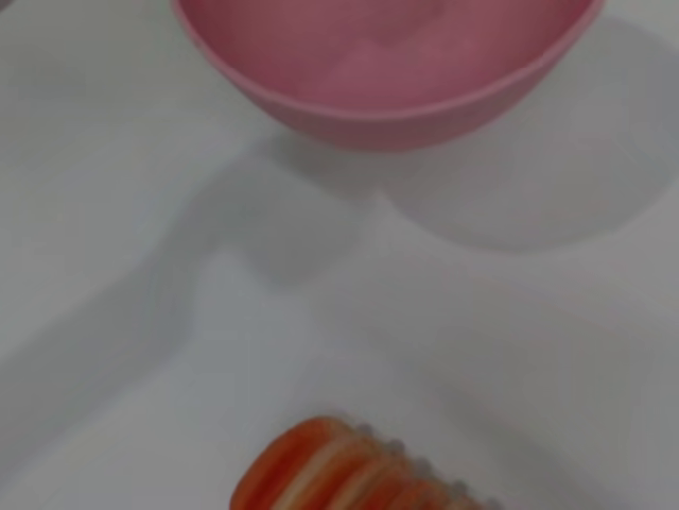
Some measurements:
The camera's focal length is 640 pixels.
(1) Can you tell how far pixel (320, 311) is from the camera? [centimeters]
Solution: roughly 29 centimeters
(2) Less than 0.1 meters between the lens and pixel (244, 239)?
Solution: no
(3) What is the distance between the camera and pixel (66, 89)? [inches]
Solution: roughly 18 inches
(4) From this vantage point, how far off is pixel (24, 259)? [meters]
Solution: roughly 0.36 meters
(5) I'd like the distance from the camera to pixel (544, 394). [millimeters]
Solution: roughly 246 millimeters
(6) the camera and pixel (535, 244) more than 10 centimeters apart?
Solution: yes
